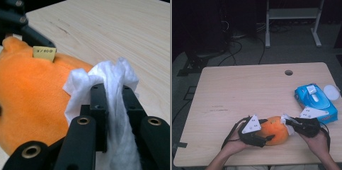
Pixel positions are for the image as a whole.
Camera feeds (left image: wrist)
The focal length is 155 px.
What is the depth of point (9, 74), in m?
0.127
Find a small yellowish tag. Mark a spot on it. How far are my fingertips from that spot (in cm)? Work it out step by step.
Where the fingertips would meet: at (106, 94), depth ≈ 11.2 cm
Small yellowish tag: at (43, 54), depth ≈ 11.9 cm
Forward = object depth − fingertip depth = 11.9 − 11.2 = 0.7 cm
Right of the fingertips ≈ -4.8 cm
Down from the fingertips ≈ -3.0 cm
Total distance = √(forward² + right² + down²) = √(0.7² + (-4.8)² + (-3.0)²) = 5.7 cm
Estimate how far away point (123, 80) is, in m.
0.107
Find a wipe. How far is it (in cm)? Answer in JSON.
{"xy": [110, 85], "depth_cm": 9.7}
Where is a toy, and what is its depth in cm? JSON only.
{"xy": [31, 103], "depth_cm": 9.3}
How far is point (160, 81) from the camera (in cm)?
25.2
